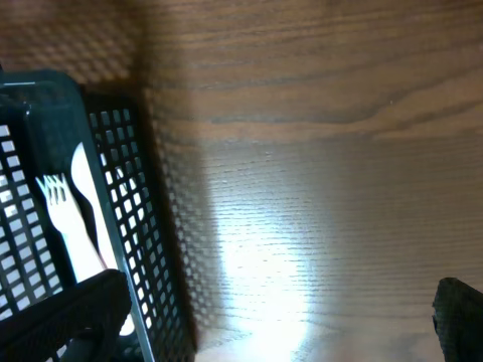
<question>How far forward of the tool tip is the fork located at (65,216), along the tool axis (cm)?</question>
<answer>16.3 centimeters</answer>
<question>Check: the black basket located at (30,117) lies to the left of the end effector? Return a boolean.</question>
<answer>true</answer>
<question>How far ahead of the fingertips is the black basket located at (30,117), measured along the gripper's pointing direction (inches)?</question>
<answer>7.5 inches</answer>
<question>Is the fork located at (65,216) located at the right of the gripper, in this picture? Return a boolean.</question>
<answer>false</answer>
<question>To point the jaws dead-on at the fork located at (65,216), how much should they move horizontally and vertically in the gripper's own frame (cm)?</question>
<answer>18.1 centimeters to the left, 7.1 centimeters down</answer>
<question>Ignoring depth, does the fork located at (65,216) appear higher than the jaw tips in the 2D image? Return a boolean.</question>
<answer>true</answer>
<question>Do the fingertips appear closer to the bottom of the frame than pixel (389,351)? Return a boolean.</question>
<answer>false</answer>
